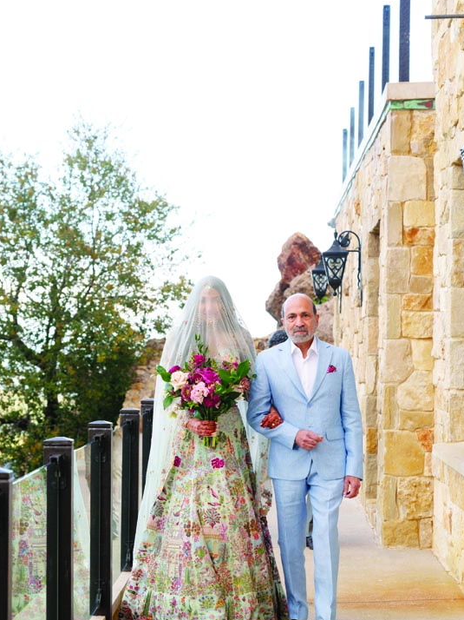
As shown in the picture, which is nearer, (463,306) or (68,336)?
(463,306)

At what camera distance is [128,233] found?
17.7 meters

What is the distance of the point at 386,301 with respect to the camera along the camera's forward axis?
788 cm

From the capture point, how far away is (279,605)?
205 inches

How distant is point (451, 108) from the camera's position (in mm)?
6843

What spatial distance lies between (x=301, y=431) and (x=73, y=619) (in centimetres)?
153

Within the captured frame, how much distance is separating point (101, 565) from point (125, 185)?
13.3 meters

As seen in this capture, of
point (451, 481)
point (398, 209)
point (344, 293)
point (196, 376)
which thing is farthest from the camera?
point (344, 293)

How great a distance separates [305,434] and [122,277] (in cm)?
1279

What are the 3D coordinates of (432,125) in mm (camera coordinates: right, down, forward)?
(1600, -1472, 7785)

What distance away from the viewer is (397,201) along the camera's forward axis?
784 centimetres

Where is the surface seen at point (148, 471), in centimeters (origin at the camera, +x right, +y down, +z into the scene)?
(-46, 89, 534)

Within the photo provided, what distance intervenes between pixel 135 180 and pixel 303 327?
1309 cm

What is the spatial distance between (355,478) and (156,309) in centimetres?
1315

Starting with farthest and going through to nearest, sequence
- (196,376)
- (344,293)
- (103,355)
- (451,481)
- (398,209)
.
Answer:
1. (103,355)
2. (344,293)
3. (398,209)
4. (451,481)
5. (196,376)

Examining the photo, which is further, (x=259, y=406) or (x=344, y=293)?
(x=344, y=293)

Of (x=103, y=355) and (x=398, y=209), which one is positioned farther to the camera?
(x=103, y=355)

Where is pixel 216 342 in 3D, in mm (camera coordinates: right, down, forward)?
(-84, 176, 5262)

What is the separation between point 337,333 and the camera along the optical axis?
14.3 metres

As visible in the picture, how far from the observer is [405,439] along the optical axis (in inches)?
307

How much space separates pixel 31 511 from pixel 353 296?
8.13m

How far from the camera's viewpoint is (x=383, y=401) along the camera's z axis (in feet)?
25.9

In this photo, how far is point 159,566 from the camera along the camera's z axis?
198 inches
